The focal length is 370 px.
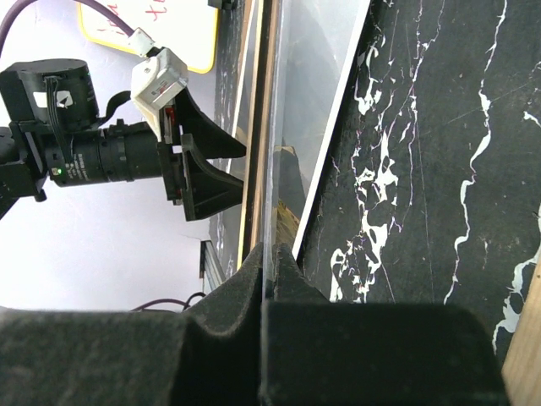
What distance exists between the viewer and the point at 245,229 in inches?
15.94

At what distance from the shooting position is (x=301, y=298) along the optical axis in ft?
0.281

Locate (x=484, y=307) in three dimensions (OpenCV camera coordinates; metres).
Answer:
(0.086, 0.042, 0.141)

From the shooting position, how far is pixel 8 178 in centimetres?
35.0

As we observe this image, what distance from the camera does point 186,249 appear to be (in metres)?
0.882

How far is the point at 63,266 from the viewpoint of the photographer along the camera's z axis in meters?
0.815

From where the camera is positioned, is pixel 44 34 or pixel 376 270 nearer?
pixel 376 270

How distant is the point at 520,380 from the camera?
0.106 m

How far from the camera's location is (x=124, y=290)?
0.867 metres

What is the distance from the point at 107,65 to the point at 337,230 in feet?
2.166

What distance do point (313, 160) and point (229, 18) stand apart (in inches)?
17.30

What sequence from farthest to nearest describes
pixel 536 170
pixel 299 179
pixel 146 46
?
pixel 146 46 > pixel 299 179 > pixel 536 170

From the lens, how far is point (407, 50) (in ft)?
0.615

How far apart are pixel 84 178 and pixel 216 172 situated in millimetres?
132

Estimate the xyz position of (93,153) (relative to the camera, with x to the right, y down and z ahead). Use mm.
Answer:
(-174, -49, 369)

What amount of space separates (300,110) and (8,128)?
293 mm

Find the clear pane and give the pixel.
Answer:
(273, 169)

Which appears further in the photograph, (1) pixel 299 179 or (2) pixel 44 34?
(2) pixel 44 34
